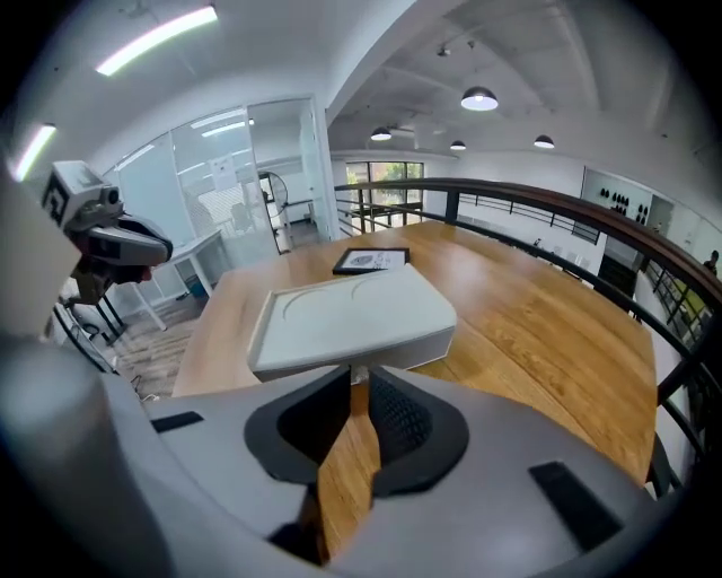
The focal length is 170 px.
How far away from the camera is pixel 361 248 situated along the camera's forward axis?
55.3cm

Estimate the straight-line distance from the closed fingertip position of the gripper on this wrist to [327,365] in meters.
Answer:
0.08

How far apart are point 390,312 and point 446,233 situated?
60.3 cm

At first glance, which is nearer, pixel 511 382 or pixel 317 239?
pixel 511 382

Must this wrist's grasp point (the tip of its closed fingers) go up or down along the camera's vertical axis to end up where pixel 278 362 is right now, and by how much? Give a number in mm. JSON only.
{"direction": "down", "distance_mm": 30}

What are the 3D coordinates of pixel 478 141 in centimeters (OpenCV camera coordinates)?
(405.1, -501.9, 423.3)

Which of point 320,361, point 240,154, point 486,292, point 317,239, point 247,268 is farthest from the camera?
point 317,239

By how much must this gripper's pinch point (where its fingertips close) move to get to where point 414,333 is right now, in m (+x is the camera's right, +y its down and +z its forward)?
(0.063, 0.001, 0.072)

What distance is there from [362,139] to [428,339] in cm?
594.5

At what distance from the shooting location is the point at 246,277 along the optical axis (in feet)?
1.61

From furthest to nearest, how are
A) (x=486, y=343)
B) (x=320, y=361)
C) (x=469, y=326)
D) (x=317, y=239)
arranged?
(x=317, y=239) → (x=469, y=326) → (x=486, y=343) → (x=320, y=361)

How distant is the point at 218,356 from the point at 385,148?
623.0 centimetres

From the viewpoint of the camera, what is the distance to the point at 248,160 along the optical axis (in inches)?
68.10

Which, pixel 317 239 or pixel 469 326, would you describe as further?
pixel 317 239

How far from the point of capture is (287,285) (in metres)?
0.43

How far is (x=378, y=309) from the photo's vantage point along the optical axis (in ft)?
0.70

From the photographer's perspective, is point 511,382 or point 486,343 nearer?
point 511,382

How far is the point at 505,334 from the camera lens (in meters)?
0.23

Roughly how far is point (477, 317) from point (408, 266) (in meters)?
0.16

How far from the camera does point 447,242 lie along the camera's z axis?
1.899 ft

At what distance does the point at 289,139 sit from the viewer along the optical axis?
3.36 meters

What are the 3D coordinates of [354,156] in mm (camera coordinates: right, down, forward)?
(-269, -3988, 4575)

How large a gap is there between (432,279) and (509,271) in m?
0.24

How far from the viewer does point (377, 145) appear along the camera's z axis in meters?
4.39

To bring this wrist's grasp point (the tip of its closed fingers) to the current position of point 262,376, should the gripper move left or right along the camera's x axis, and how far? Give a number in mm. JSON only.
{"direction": "left", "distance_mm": 106}

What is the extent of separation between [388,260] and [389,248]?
0.08 meters

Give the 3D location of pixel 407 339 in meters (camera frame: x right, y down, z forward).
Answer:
(0.048, 0.059, 0.177)
